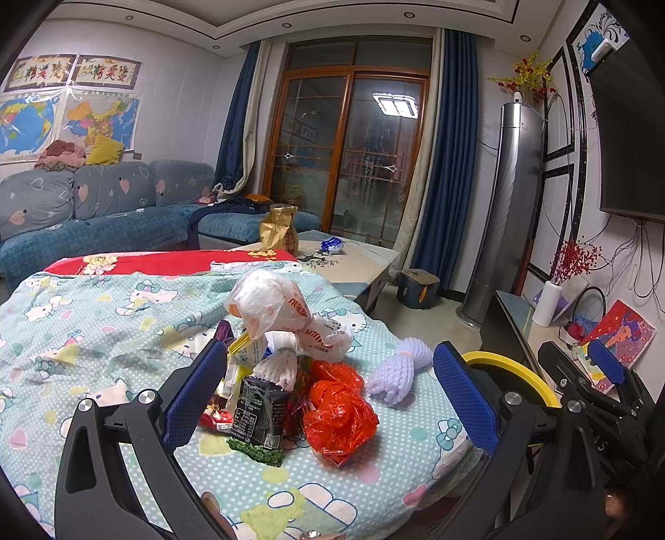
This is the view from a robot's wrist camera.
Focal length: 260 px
Which is farther away in this picture, the point at 199,403 or the point at 252,108?
The point at 252,108
Which is farther away in this picture, the point at 206,132 or the point at 406,236?
The point at 206,132
Which is farther away in this picture, the point at 412,170 or the point at 203,189?
The point at 203,189
